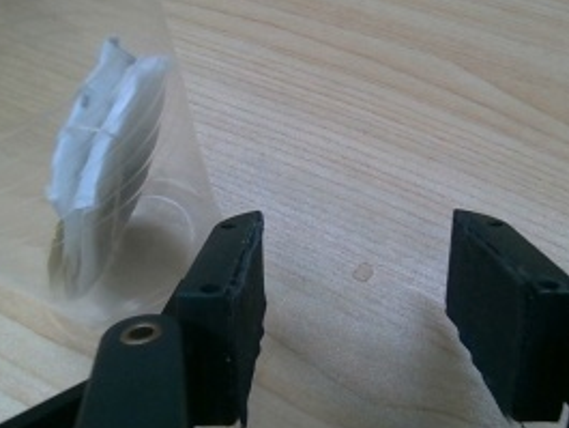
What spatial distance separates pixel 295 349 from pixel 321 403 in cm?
1.4

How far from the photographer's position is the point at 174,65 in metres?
0.173

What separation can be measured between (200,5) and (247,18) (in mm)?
22

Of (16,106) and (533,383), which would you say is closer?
(533,383)

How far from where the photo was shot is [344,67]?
16.3 cm

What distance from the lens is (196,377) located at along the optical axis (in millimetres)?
70

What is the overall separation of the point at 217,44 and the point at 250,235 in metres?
0.113

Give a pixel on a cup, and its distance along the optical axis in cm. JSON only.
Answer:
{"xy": [78, 149], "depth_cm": 7.9}

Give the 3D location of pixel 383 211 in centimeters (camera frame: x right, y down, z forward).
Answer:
(2.8, -0.1, 13.1)

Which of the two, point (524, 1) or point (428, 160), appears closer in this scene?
point (428, 160)

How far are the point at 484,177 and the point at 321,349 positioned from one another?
0.069 meters

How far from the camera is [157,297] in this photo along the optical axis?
4.83 inches

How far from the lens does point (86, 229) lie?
0.084 m

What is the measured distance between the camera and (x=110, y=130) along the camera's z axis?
8.2cm

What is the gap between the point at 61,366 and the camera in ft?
0.390

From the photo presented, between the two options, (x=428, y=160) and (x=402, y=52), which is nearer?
(x=428, y=160)

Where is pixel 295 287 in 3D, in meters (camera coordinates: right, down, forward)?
(0.003, 0.019, 0.122)

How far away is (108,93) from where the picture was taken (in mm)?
86
